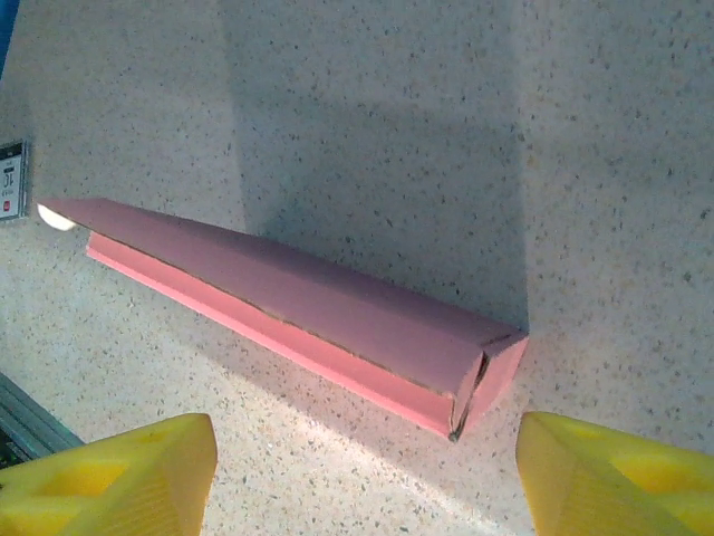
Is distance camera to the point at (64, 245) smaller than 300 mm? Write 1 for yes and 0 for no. 0
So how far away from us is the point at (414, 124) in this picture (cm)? approximately 28.1 cm
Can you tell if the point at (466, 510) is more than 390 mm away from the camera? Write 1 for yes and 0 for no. 0
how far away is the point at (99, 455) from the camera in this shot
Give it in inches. approximately 2.8 in
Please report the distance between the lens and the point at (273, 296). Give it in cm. approximately 14.2 cm
